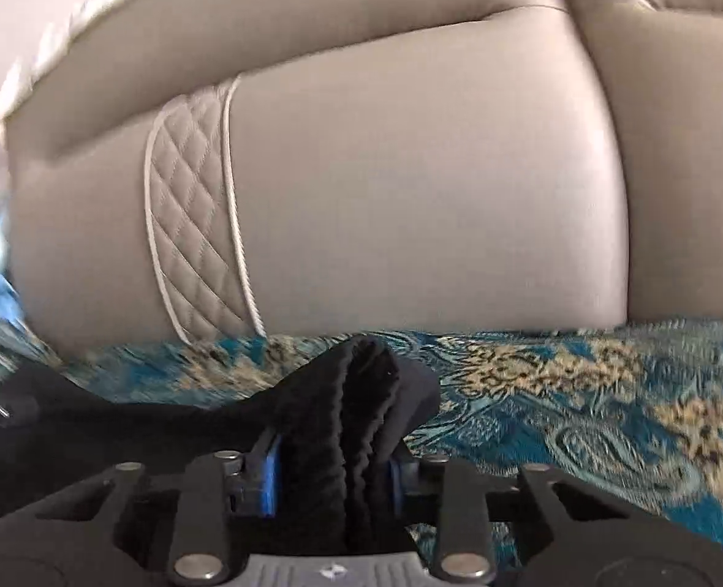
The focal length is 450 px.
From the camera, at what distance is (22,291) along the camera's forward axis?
1.492ft

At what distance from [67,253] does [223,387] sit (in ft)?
0.85

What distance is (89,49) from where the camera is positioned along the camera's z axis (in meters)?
0.39

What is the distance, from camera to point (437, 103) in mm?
306

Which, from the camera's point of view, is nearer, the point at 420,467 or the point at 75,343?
the point at 420,467

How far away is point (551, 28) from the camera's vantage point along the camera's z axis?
0.30m

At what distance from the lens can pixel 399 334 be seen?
1.077 ft

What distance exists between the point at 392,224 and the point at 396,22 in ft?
0.58

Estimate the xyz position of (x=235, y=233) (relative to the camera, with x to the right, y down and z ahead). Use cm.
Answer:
(-9.6, -4.7, 34.0)

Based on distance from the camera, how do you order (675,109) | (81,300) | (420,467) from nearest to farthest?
(420,467) → (675,109) → (81,300)

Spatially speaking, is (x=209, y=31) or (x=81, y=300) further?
(x=81, y=300)

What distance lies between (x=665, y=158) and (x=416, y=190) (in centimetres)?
19.3

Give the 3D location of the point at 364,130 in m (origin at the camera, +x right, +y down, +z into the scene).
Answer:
(0.003, -0.118, 0.316)

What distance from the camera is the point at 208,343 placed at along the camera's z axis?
36.9 centimetres

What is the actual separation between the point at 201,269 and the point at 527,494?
0.33 m

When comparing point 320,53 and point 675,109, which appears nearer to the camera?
point 675,109

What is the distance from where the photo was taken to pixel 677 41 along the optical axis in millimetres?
257

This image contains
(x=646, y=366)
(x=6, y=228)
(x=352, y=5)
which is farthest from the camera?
(x=6, y=228)

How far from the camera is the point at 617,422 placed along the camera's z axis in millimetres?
188

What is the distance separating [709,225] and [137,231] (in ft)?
1.53

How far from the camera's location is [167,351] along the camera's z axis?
14.84 inches

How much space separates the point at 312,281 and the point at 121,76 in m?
0.31

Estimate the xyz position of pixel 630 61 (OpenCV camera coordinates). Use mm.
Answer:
(212, -184, 279)
